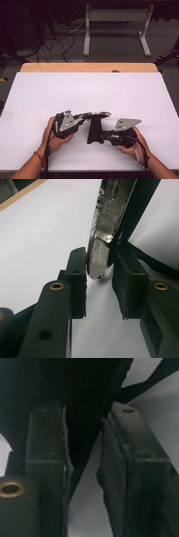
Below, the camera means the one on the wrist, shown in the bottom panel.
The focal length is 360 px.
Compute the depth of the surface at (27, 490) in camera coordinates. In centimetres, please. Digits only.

6.8

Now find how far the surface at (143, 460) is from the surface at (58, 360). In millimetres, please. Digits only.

41

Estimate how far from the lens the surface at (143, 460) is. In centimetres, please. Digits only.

7.1

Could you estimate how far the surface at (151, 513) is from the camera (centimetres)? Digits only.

7.6

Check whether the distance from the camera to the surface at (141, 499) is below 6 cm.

no

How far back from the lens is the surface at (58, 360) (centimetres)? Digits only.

9.6

